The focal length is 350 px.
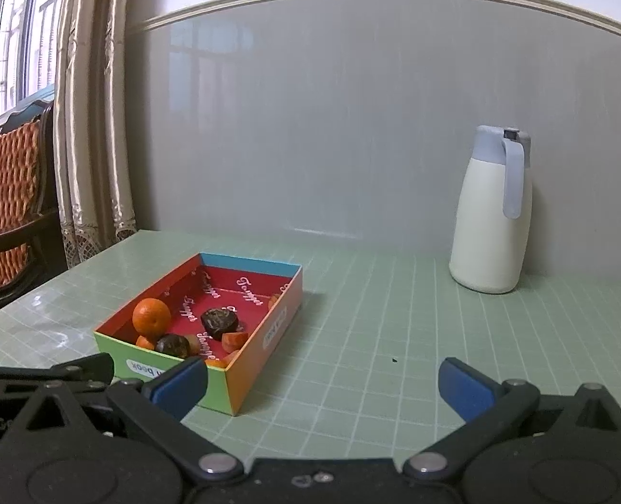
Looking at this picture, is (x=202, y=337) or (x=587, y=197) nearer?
(x=202, y=337)

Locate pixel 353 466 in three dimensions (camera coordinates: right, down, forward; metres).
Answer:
(0.007, 0.037, 0.054)

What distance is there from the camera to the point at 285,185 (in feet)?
2.425

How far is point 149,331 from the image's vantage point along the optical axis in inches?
13.29

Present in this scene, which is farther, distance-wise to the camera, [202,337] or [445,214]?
[445,214]

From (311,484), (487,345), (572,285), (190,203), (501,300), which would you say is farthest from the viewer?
(190,203)

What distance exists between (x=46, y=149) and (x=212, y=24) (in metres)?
0.572

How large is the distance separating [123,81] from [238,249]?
1.737ft

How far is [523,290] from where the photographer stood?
0.546 meters

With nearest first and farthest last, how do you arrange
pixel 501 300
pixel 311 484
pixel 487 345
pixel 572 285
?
pixel 311 484, pixel 487 345, pixel 501 300, pixel 572 285

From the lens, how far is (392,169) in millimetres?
658

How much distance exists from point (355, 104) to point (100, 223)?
67.6cm

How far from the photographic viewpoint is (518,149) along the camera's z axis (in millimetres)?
430

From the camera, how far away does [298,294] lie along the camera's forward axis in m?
0.483

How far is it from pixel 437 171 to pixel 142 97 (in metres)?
0.729

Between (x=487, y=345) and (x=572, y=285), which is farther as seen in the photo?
(x=572, y=285)

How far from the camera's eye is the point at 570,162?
53.0cm

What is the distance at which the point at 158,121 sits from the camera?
790mm

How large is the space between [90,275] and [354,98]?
1.971 feet

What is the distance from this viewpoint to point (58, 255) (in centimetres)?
81.8

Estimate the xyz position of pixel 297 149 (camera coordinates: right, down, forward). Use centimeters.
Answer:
(-2.7, -20.9, 70.5)

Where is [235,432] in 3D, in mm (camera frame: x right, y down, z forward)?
(-68, 158, 283)

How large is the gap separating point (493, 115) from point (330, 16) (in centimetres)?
36.7
